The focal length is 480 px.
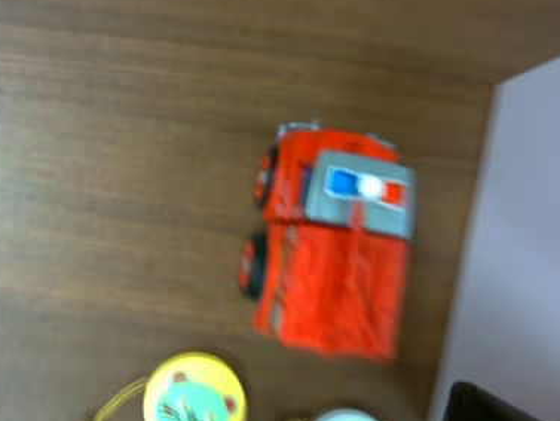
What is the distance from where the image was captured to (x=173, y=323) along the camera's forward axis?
23.8 cm

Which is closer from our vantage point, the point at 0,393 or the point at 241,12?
the point at 0,393

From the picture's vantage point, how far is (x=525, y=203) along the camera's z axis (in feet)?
0.806

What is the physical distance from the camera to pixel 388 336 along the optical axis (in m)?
0.194

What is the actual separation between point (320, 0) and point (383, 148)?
0.325 ft

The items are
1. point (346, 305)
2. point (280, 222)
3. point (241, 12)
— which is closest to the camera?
point (346, 305)

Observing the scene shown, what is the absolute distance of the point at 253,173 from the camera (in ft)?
0.830

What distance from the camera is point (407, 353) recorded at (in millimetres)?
266

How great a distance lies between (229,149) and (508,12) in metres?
0.177

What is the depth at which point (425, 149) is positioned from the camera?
0.905 feet

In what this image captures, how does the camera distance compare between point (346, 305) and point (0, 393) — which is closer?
point (346, 305)

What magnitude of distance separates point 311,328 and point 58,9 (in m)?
0.198

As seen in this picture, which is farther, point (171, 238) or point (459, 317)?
point (459, 317)

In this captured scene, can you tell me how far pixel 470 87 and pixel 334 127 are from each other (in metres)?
0.081

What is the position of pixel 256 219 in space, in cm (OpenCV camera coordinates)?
(-1.3, 0.5, 25.2)

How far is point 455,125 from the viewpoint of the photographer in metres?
0.281

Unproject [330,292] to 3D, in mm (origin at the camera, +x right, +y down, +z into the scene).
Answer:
(19, 32, 189)

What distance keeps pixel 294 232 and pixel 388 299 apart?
45mm

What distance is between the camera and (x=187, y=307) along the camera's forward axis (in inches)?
9.46

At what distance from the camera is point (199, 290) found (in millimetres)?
242

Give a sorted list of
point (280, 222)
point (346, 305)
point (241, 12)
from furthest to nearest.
1. point (241, 12)
2. point (280, 222)
3. point (346, 305)

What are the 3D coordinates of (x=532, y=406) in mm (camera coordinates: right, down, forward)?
(104, 82, 211)
